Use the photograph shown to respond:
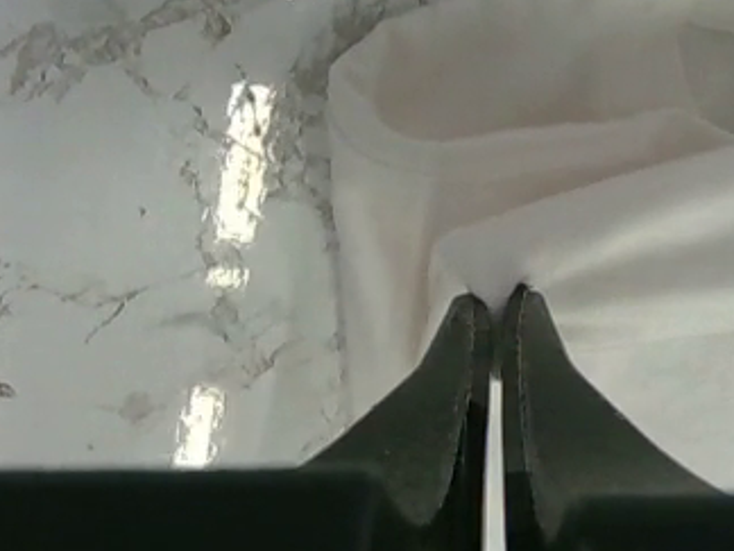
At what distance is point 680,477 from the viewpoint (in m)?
0.08

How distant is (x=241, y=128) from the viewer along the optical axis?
0.595 ft

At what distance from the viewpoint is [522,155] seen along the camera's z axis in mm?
175

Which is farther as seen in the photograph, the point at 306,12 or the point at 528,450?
the point at 306,12

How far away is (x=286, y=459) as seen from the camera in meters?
0.24

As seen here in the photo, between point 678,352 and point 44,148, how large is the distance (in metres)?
0.15

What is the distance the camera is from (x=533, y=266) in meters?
0.15

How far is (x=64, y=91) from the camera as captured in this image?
0.17m

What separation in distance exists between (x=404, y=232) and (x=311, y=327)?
0.135ft

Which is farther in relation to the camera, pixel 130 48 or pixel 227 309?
pixel 227 309

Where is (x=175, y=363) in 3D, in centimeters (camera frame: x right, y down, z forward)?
(-4.2, 1.9, 20.9)

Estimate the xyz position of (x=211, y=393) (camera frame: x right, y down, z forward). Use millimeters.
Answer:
(-35, 27, 217)

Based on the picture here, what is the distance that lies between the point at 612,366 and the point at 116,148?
122 mm

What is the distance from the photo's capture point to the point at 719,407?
0.805 ft

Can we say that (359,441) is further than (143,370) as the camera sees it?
No

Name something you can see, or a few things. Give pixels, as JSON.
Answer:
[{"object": "pinched cloth", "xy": [499, 298]}]

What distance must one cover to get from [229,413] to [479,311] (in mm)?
107

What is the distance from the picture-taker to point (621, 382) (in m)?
0.22
